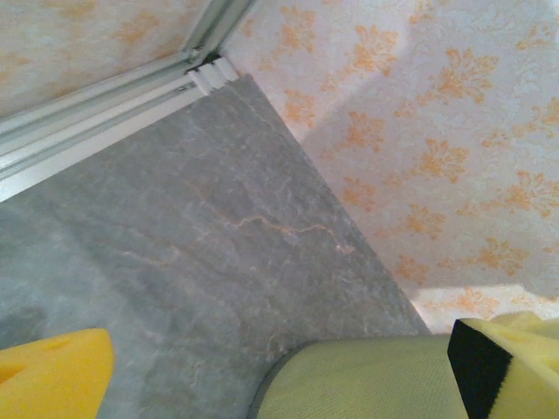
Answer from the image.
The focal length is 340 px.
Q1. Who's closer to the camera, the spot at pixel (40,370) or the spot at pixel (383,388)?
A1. the spot at pixel (40,370)

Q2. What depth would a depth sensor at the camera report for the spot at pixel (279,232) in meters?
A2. roughly 0.429 metres

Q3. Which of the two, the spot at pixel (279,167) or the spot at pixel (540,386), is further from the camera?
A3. the spot at pixel (279,167)

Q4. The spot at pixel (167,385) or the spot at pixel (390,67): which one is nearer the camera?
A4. the spot at pixel (167,385)

